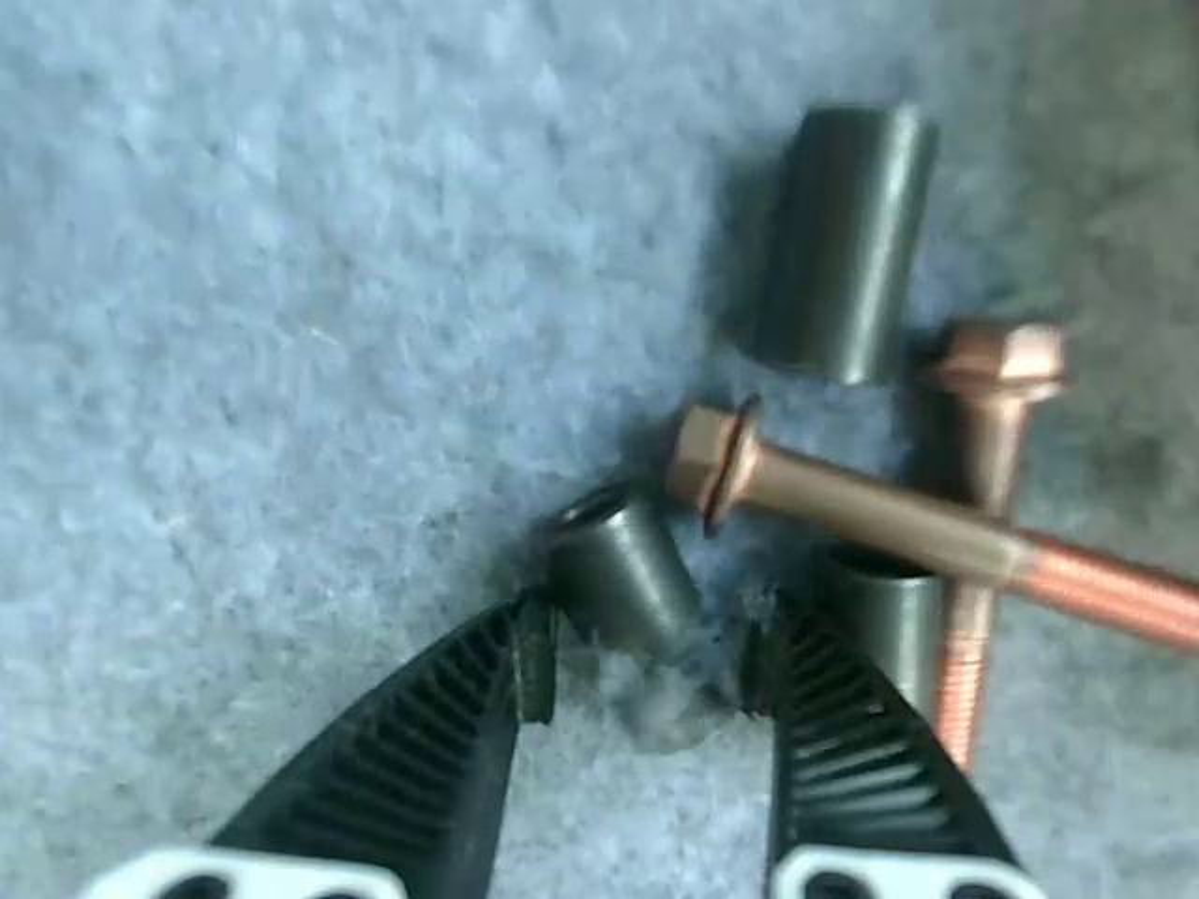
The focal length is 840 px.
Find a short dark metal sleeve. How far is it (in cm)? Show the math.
Position in the image: (858, 160)
Endpoints: (823, 375), (868, 107)
Apparent size = sqrt((868 - 823)^2 + (375 - 107)^2) = 272 px
True size ≈ 3.2 cm
Depth = focal length * true size / apparent size = 840 * 3.2 / 272 = 9.9 cm
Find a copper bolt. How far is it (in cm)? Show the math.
Position in the image: (722, 467)
Endpoints: (675, 452), (1157, 570)
Apparent size = sqrt((1157 - 675)^2 + (570 - 452)^2) = 496 px
True size ≈ 6.3 cm
Depth = focal length * true size / apparent size = 840 * 6.3 / 496 = 10.7 cm
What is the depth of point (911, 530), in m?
0.110
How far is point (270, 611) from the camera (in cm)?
12.1
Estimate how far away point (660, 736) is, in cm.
12.2
